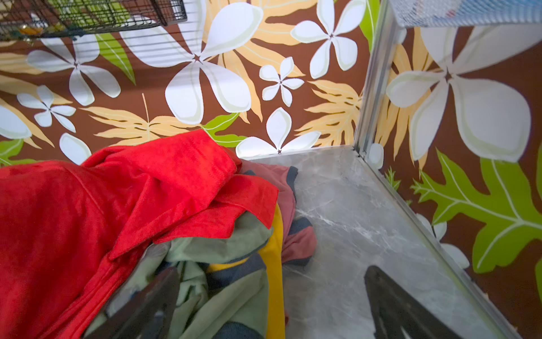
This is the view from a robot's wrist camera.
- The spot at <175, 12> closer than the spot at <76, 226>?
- no
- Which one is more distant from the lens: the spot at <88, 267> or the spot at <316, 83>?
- the spot at <316, 83>
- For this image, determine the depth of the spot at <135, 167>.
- about 7 inches
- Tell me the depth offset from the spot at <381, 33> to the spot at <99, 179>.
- about -9 inches
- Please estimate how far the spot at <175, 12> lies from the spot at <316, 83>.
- about 12 inches
